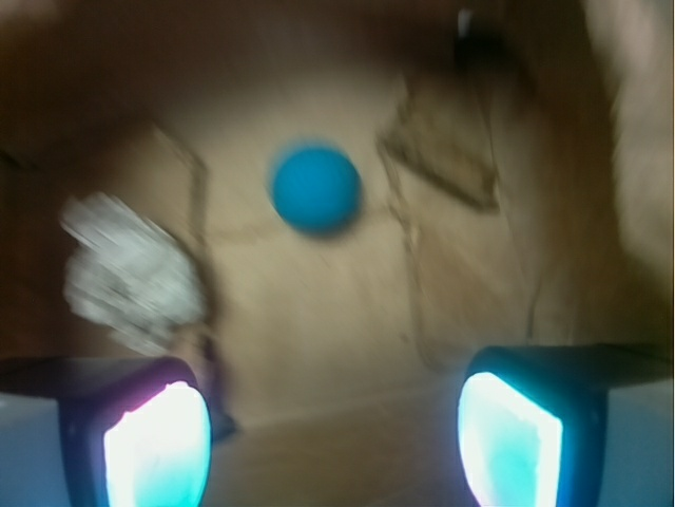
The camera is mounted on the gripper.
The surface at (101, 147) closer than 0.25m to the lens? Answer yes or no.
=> Yes.
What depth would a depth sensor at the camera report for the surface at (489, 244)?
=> 0.164m.
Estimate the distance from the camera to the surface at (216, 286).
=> 0.168m.
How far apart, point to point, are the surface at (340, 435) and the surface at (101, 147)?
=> 0.184m.
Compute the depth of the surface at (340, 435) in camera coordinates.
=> 0.163m.
